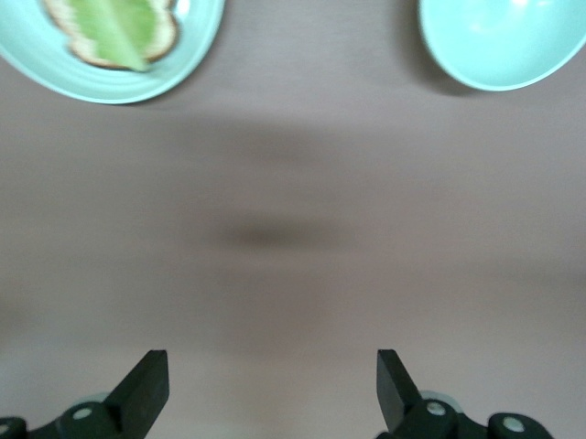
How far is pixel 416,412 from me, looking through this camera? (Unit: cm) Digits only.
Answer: 10.4
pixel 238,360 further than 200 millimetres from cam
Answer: yes
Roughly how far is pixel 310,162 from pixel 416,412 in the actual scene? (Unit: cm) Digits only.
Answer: 27.0
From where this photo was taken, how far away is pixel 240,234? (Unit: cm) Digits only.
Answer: 37.3
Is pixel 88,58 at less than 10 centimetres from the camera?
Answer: no
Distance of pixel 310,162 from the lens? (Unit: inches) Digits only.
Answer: 13.6
